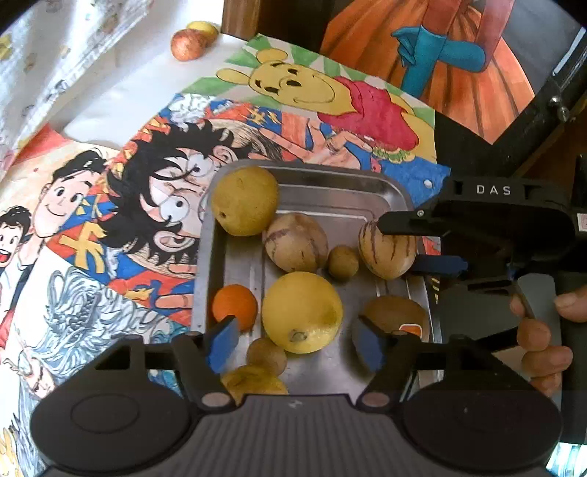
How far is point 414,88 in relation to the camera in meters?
0.59

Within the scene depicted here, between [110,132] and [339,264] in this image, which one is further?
[110,132]

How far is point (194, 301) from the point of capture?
188mm

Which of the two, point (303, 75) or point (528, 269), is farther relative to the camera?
point (303, 75)

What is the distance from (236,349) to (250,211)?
10.3 cm

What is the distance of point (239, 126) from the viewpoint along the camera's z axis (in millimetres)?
289

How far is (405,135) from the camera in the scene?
0.36 meters

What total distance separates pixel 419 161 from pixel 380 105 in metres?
0.17

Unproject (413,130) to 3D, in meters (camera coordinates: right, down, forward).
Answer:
(0.191, -0.200, 0.378)

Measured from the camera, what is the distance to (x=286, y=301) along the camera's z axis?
0.16 meters

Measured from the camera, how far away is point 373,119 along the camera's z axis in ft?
1.19

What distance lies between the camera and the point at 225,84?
1.091 ft

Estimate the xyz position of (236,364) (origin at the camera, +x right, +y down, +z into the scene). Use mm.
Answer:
(-43, 81, 186)

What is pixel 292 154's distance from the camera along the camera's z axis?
0.28 m

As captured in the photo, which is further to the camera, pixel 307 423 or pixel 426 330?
pixel 426 330

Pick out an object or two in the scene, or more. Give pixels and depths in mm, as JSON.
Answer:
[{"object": "orange", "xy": [235, 305], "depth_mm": 182}, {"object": "striped tan fruit", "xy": [387, 249], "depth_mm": 204}, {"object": "kiwi", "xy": [393, 313], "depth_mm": 177}, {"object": "yellow-green fruit", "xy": [243, 199], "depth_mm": 196}, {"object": "big yellow fruit", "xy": [303, 311], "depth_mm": 158}, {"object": "plain tan fruit", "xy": [295, 241], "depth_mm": 198}]

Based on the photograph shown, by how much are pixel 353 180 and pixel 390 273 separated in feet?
0.37

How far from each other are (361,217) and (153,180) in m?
0.21
